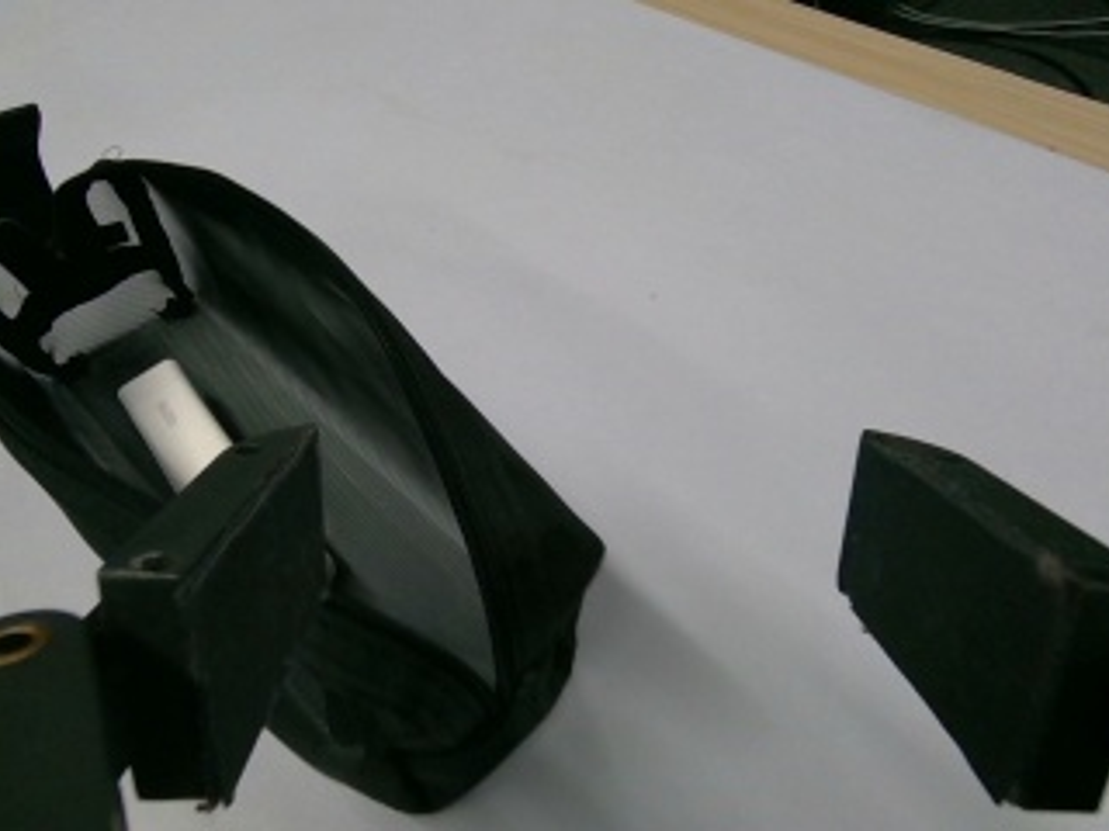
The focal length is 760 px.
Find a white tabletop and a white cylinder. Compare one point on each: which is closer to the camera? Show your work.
White tabletop: pixel (746, 244), depth ≈ 28.5 cm
White cylinder: pixel (171, 424), depth ≈ 23.7 cm
Compare the depths: 23.7 < 28.5
Closer to the camera: white cylinder
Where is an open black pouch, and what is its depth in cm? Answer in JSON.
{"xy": [348, 521], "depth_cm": 21.8}
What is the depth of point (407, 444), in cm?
22.6
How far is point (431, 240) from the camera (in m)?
0.294
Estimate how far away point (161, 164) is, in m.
0.201
